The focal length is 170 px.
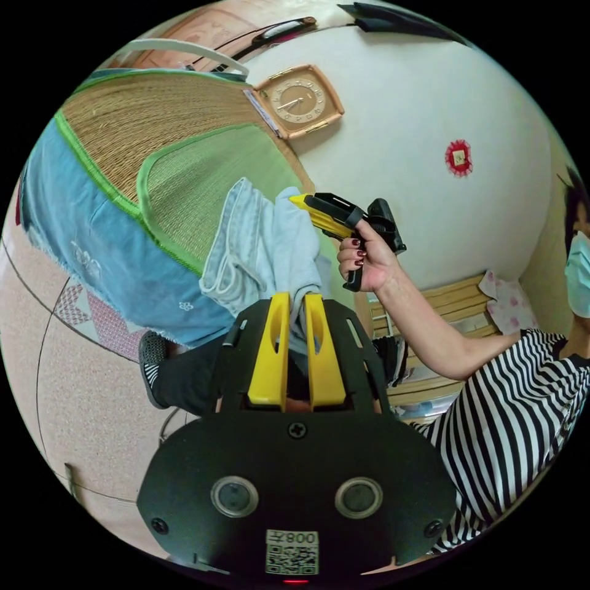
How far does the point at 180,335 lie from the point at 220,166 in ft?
1.466

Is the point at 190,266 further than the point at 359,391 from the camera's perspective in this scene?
Yes

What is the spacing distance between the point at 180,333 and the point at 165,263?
0.859 feet

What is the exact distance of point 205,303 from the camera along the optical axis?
0.289 metres

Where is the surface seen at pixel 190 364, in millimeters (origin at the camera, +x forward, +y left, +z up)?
(336, 249, -146)

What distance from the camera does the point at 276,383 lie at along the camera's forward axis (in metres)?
0.067

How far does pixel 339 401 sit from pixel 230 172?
1.605 feet

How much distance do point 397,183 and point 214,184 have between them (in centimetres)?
135.1

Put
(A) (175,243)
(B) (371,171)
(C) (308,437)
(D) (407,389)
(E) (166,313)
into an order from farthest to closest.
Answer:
(D) (407,389) → (B) (371,171) → (E) (166,313) → (A) (175,243) → (C) (308,437)

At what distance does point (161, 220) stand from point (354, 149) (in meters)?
1.272

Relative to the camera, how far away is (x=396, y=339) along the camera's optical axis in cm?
171.9

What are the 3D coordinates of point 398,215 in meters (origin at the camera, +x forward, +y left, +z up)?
(1.246, -0.872, 0.744)

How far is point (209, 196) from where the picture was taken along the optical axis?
268 millimetres

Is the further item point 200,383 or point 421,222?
point 421,222

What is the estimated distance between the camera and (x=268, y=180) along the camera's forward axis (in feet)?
1.739

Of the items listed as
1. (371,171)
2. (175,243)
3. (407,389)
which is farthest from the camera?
(407,389)

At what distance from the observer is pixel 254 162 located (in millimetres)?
453

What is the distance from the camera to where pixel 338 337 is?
0.088 m

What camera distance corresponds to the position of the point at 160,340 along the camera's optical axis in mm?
617

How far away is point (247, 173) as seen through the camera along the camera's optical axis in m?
0.413

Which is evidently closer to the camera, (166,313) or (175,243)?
(175,243)

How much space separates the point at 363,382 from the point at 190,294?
295 mm

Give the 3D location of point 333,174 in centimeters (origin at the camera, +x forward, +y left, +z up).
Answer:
(104.8, -25.4, 92.0)
